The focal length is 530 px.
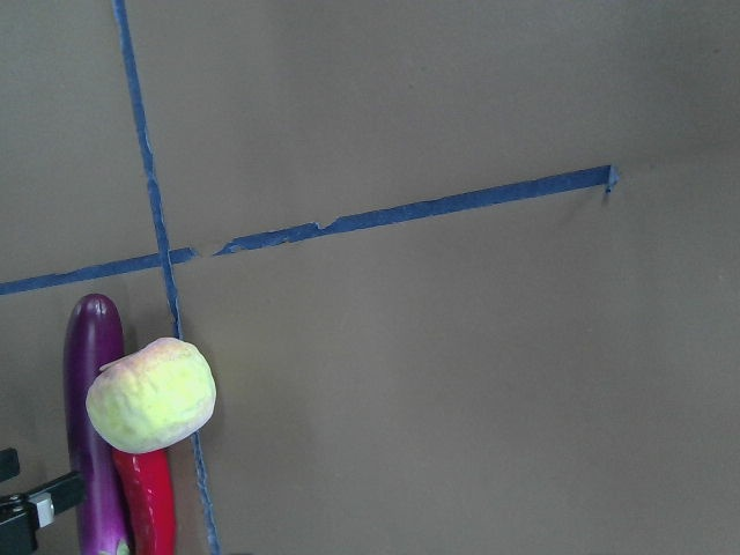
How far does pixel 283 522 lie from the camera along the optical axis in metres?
0.38

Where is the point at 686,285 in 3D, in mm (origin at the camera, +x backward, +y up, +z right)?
(-288, -5, 170)

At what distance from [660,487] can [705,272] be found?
123mm

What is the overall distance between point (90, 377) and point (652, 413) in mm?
365

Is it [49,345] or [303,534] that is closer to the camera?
[303,534]

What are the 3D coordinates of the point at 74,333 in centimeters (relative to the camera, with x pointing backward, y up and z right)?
(-37.9, -4.1, -21.1)

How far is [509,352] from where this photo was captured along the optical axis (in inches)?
12.66

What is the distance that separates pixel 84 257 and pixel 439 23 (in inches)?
12.48

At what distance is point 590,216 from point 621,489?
158 millimetres

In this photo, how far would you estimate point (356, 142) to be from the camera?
34.2 centimetres

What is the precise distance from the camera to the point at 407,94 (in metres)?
0.33

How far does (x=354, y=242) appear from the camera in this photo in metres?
0.35

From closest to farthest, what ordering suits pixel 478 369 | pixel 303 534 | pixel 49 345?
1. pixel 478 369
2. pixel 303 534
3. pixel 49 345

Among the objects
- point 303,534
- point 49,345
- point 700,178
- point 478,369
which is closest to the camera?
point 700,178

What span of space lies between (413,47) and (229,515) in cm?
34.9

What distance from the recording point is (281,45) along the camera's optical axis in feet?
1.16

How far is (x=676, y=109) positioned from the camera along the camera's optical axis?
0.28 meters

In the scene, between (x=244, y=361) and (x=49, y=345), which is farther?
(x=49, y=345)

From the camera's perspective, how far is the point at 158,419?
33.3cm

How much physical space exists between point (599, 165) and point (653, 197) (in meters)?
0.03

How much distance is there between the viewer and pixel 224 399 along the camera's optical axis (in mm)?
390

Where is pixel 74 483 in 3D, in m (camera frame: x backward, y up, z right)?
(-0.365, -0.143, -0.204)

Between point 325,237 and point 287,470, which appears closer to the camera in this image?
point 325,237
